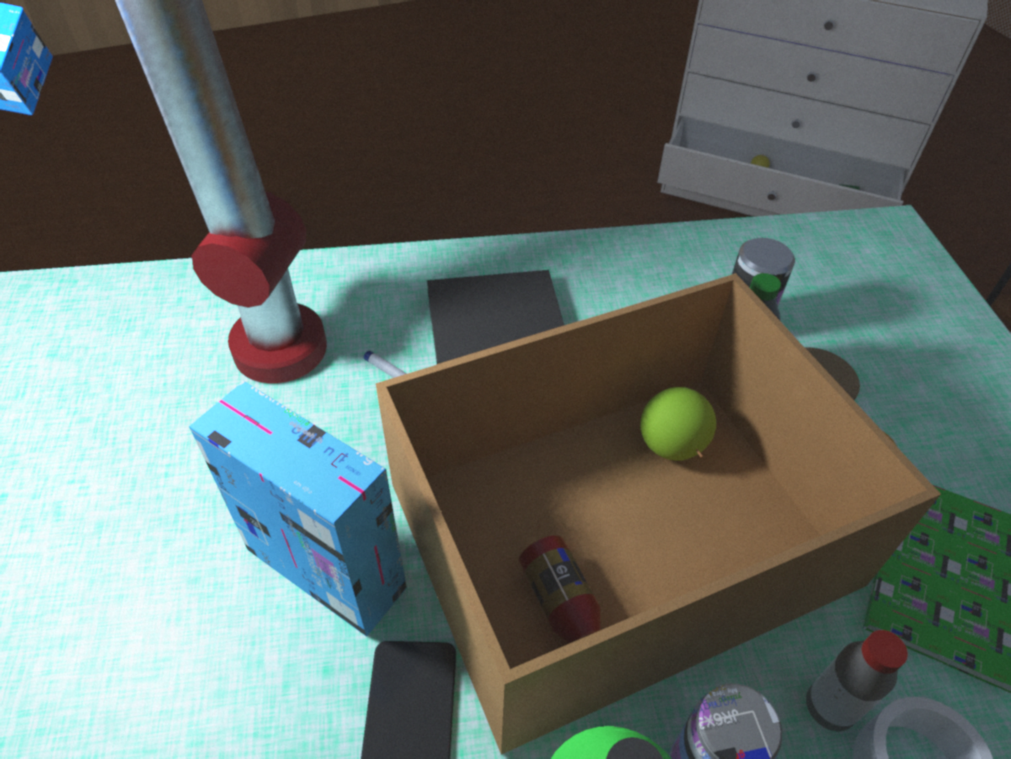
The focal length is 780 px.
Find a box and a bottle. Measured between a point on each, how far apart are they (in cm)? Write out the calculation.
Box: at (305, 503), depth ~ 59.4 cm
Bottle: at (561, 589), depth ~ 72.2 cm
Gap in the image plane ~ 22.6 cm
Depth gap = 72.2 - 59.4 = 12.8 cm
Straight-line distance = sqrt(gap in the image plane**2 + depth gap**2) = sqrt(22.6**2 + 12.8**2) = 26.0 cm
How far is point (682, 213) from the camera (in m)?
2.71
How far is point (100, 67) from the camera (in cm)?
329.4
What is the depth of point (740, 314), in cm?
83.4
